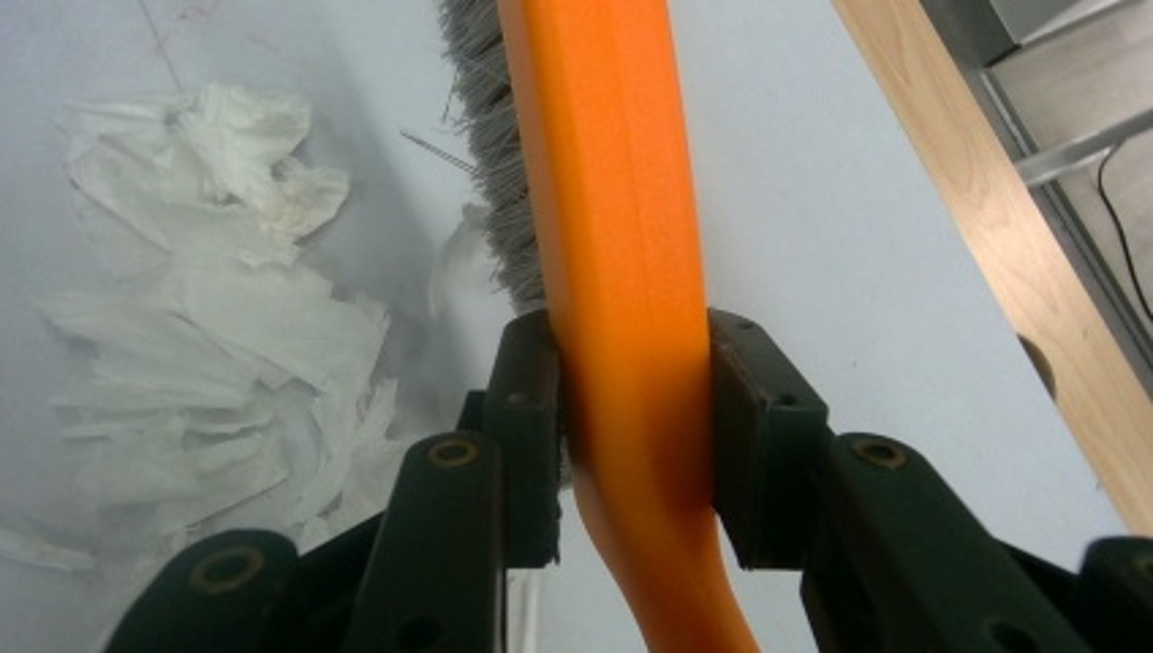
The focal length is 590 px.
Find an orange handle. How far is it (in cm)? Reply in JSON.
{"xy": [591, 47], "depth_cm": 7.9}
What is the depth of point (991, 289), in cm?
29.1
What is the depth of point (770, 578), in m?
0.219
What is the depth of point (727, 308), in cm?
23.9
